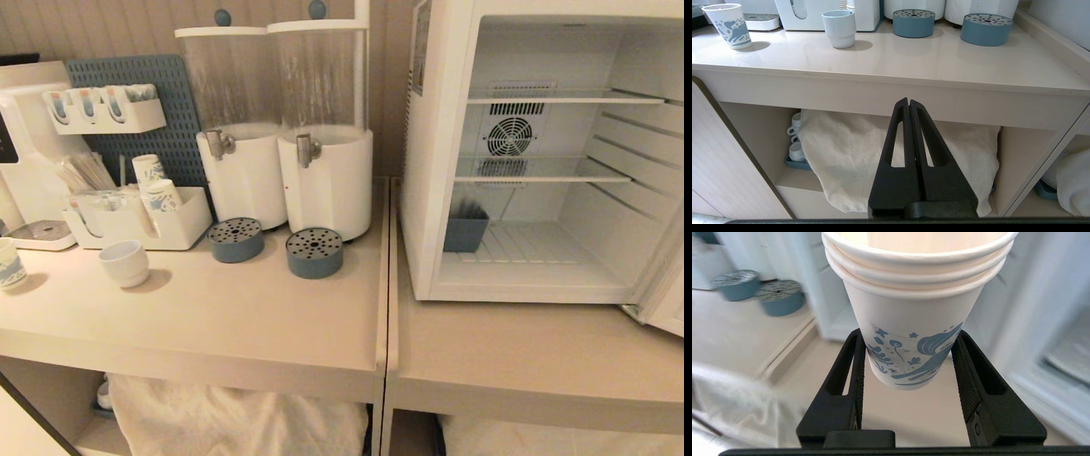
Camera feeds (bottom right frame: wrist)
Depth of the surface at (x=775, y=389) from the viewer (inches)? 15.4
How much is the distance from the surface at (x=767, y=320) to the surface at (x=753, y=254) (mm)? 259
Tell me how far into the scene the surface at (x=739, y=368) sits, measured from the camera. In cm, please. 42.8
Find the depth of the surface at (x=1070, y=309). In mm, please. 225
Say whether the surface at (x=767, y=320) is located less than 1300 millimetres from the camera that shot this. Yes
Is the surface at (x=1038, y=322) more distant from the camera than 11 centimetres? Yes
